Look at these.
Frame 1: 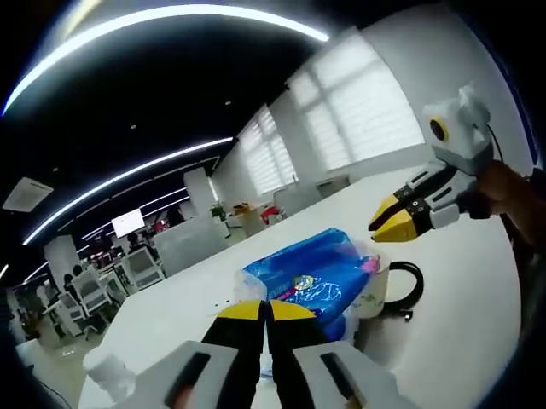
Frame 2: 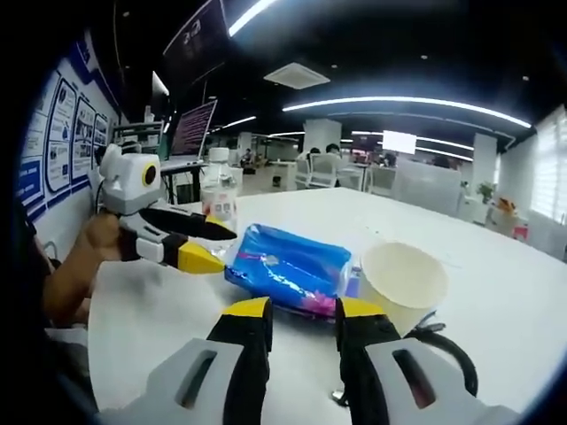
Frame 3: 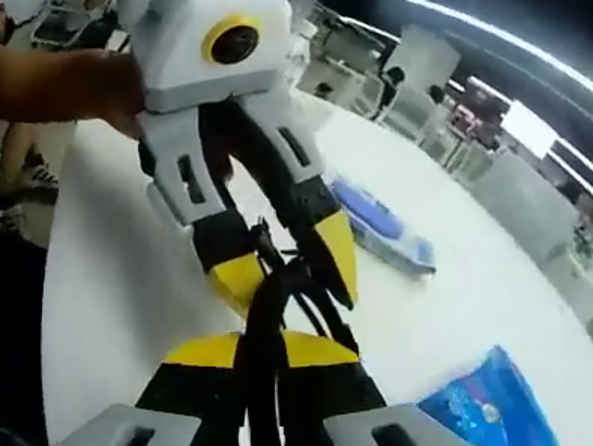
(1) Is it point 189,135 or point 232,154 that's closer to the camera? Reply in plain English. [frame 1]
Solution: In the comparison between point 189,135 and point 232,154, the closer to the camera is point 189,135.
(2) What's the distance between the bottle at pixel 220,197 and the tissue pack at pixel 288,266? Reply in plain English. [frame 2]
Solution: Going straight from the bottle at pixel 220,197 to the tissue pack at pixel 288,266 covers 15 cm.
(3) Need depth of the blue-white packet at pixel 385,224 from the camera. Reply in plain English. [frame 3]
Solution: From the lens, the blue-white packet at pixel 385,224 is about 38 cm away.
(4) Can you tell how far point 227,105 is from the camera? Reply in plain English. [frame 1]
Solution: Looking through the camera, point 227,105 is about 290 cm away.
